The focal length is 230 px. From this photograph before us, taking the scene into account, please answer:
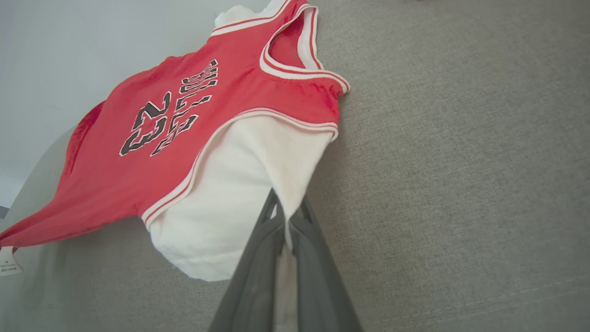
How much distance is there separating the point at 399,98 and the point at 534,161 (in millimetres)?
99

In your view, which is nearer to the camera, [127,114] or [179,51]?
[127,114]

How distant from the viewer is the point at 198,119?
0.791 ft

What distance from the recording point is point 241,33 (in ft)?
1.032

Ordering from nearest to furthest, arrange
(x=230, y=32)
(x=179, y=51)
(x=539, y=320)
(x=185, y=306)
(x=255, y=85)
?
(x=539, y=320) → (x=185, y=306) → (x=255, y=85) → (x=230, y=32) → (x=179, y=51)

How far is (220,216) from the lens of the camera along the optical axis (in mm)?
141

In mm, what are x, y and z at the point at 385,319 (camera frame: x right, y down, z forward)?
(56, 85, 140)

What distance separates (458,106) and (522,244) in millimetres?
102

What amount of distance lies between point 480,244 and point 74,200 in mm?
384

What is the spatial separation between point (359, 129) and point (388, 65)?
7.2 centimetres

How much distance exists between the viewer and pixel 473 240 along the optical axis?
0.138m

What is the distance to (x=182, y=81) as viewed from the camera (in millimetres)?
322

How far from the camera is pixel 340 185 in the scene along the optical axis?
17.4 cm

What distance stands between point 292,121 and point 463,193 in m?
0.124

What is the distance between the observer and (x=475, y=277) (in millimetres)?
132

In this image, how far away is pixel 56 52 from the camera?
53.8 centimetres

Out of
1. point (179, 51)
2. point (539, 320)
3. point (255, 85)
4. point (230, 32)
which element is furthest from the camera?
point (179, 51)

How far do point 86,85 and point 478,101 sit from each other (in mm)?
881

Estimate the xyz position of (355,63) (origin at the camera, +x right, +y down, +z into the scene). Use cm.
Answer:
(5.8, -11.6, 21.9)

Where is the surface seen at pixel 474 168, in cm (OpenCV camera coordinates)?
(11.9, -1.0, 14.8)

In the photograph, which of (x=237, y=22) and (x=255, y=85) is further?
(x=237, y=22)

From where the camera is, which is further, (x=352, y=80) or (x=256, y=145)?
(x=352, y=80)

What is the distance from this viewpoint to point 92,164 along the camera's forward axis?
307mm
